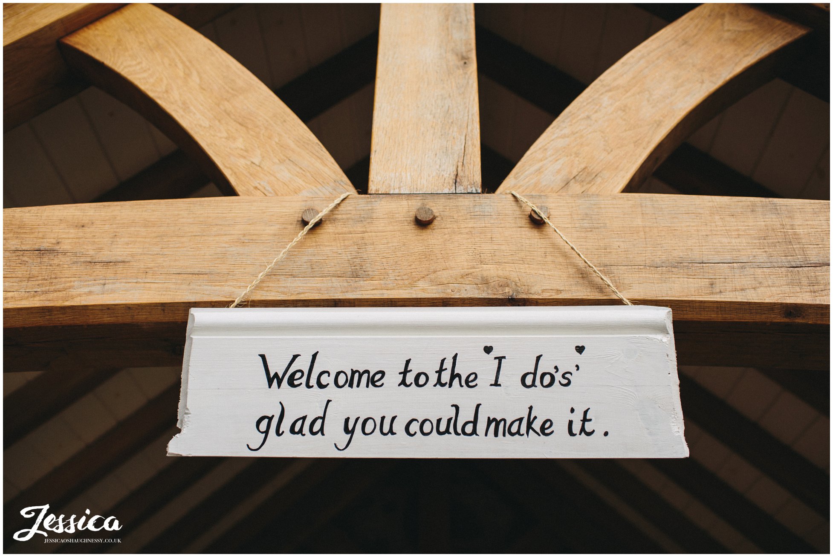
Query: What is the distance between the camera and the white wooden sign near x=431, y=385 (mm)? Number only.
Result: 895
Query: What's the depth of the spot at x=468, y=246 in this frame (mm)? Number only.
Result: 1039
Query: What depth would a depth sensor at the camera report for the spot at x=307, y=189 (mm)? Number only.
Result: 1115
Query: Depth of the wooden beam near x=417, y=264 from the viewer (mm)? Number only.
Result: 1028
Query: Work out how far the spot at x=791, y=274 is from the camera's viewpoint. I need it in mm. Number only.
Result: 1027
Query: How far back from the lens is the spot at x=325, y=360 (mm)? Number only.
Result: 897
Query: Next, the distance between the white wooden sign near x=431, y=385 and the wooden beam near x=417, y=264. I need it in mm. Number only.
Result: 210
